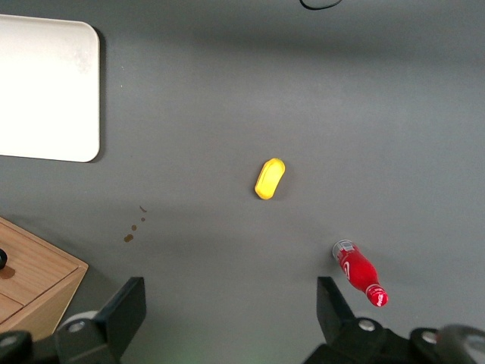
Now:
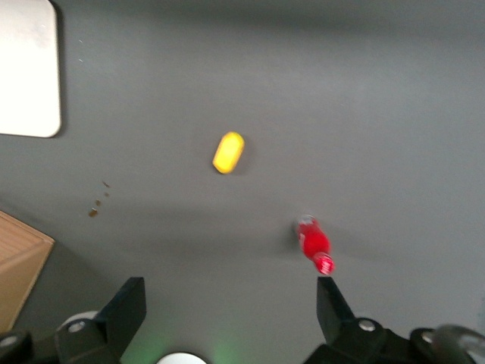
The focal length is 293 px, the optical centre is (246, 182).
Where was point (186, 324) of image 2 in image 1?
[220, 351]
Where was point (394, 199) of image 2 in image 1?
[433, 224]
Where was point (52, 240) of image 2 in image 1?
[86, 265]
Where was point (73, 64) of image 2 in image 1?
[114, 90]
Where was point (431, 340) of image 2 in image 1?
on the gripper
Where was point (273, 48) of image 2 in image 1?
[315, 75]
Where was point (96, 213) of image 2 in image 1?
[132, 238]
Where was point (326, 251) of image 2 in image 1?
[376, 281]
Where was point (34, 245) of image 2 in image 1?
[70, 271]
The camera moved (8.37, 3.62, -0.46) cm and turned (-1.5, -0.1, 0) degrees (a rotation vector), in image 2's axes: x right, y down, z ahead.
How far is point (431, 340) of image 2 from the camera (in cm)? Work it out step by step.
Match in image 1: it moves with the camera, so can't triangulate
Depth by eye ≈ 8.6 cm
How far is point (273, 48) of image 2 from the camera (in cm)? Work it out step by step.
Match in image 1: (315, 75)
Lens distortion: small
Without the rotation = (315, 75) rotated by (1.5, 0.1, 0) degrees = (316, 66)
Disparity in x = 316 - 273 = 43 px
Pixels from centre = 316 - 246 = 70 px
Depth = (focal length · move right - pixels from centre · move ahead) / disparity = (293 · 8.37 - 70 · (-0.46)) / 43 = (2452.41 - (-32.2)) / 43 = 2484.61 / 43 = 57.8 cm
